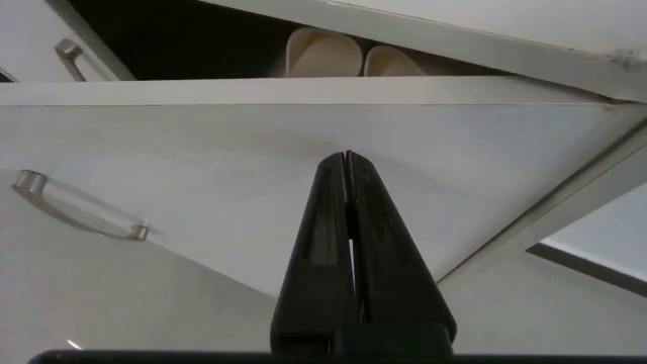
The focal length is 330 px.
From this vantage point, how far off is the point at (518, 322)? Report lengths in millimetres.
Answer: 809
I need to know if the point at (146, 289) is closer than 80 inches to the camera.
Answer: yep
